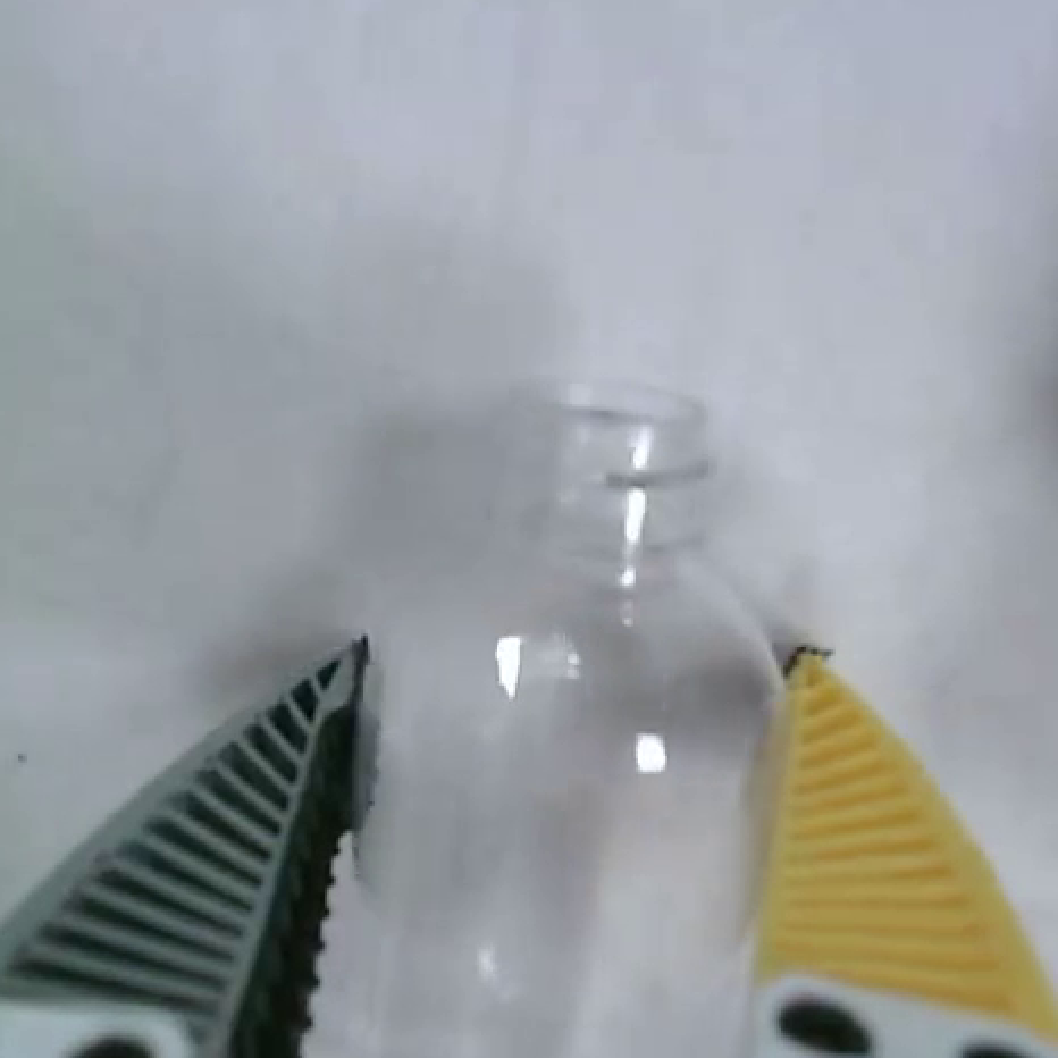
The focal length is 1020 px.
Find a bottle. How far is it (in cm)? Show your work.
Location: (582, 689)
Endpoints: (377, 719), (760, 738)
Span in the image = √((760 - 377)² + (738 - 719)²) = 383 px
True span ≈ 4.9 cm
Distance = focal length · true span / span in the image = 1020 · 4.9 / 383 = 13.0 cm
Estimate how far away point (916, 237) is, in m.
0.106
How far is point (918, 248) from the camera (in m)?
0.107
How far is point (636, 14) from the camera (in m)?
0.100
